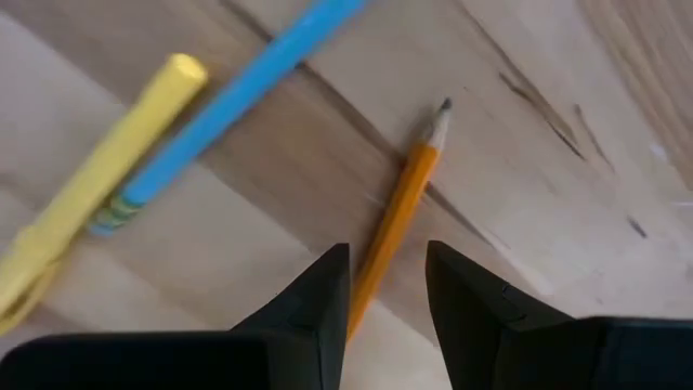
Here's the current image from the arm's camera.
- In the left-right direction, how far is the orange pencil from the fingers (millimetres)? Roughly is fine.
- 10mm to the right
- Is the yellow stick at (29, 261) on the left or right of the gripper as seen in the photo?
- left
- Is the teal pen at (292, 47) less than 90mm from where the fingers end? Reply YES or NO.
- YES
